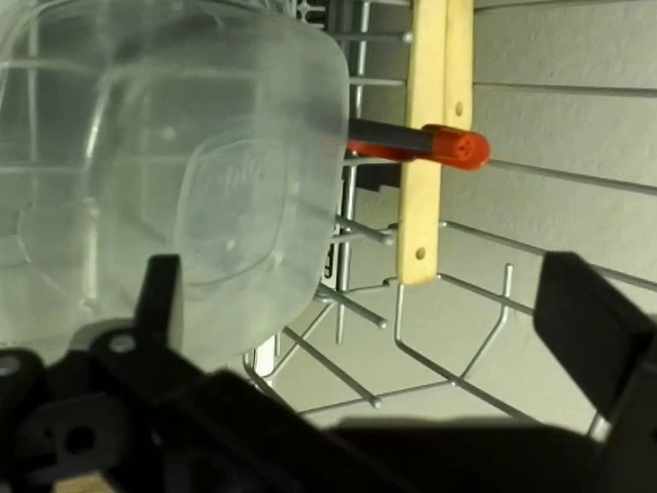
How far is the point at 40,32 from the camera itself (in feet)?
0.641

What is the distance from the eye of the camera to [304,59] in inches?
9.11

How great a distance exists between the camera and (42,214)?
0.685ft

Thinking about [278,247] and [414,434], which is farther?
[278,247]

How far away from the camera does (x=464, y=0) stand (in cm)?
35.4

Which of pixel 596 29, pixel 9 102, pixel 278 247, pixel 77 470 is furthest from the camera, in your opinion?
pixel 596 29

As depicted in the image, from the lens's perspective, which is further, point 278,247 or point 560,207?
point 560,207

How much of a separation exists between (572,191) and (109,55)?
14.30 inches

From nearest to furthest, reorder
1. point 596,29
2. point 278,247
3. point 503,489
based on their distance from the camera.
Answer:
point 503,489
point 278,247
point 596,29

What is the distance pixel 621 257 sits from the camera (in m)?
0.456

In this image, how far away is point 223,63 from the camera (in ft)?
0.701

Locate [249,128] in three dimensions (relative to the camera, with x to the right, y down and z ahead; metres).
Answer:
(-0.028, -0.041, 0.228)

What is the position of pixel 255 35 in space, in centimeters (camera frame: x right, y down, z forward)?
(-2.5, -7.1, 21.7)

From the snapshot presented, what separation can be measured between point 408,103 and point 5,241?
0.216 metres

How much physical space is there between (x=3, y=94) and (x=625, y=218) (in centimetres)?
38.9

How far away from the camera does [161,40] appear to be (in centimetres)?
20.4

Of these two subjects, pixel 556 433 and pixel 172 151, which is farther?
pixel 172 151

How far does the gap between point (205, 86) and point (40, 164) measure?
0.060m

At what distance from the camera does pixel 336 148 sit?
263 mm

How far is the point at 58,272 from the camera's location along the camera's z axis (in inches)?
8.51

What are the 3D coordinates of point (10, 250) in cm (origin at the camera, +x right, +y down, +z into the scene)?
(-10.7, 0.1, 21.0)

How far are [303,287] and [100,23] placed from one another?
13.3cm

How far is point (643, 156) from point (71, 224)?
365 mm
